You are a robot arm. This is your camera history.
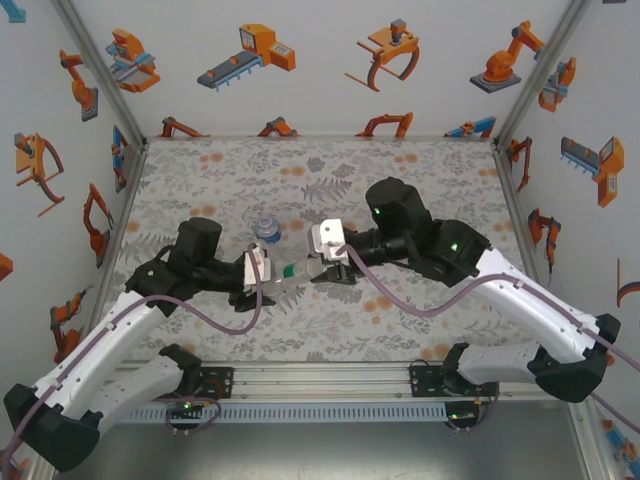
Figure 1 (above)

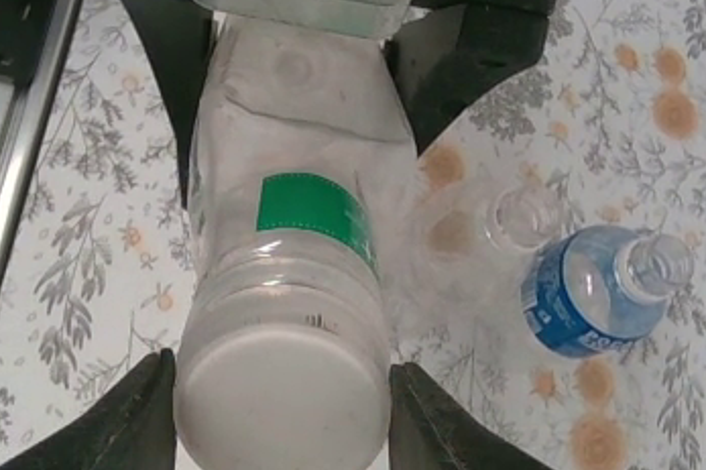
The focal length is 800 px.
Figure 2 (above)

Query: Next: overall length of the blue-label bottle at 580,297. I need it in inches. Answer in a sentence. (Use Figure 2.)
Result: It's 3.5 in long.
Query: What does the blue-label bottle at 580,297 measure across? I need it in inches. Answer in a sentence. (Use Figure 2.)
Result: It measures about 2.4 in.
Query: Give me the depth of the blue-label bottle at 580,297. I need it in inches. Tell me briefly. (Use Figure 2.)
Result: Looks like 15.8 in.
